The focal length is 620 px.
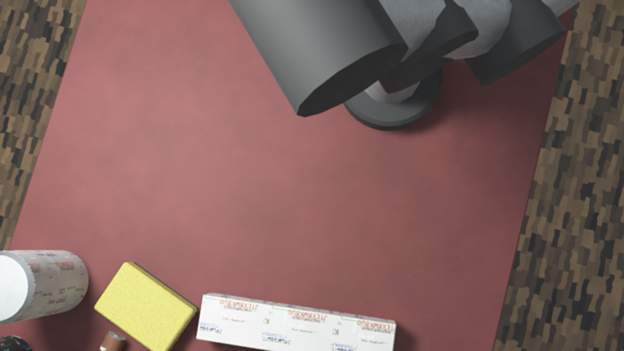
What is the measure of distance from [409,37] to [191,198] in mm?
341

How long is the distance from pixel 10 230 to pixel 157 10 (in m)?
1.047

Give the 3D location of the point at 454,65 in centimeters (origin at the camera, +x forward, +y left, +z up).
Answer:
(67.1, -15.4, 11.9)

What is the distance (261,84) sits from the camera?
2.242 feet

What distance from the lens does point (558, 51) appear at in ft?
2.180

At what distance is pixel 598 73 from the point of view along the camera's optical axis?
146.7 cm

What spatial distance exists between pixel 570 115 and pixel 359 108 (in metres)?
0.997

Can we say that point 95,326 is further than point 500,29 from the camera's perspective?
Yes

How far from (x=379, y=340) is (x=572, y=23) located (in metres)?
1.164

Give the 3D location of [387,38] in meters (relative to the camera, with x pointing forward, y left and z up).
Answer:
(0.363, -0.044, 0.080)

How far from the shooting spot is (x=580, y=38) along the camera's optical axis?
1.479 meters

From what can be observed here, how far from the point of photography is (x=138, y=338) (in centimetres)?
63.5

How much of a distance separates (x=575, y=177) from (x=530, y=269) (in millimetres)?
237

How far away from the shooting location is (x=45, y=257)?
0.601 metres

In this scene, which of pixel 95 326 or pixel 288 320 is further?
pixel 95 326

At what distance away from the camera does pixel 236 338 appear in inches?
24.33

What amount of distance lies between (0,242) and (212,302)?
3.665 ft

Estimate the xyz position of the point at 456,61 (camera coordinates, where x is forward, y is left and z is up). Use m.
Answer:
(0.671, -0.156, 0.123)

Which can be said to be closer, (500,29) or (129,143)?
(500,29)

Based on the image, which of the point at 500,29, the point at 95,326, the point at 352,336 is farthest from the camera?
the point at 95,326

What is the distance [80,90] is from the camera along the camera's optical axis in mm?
697

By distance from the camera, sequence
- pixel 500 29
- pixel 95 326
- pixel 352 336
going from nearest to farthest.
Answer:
pixel 500 29
pixel 352 336
pixel 95 326

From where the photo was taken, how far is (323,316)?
2.016 feet
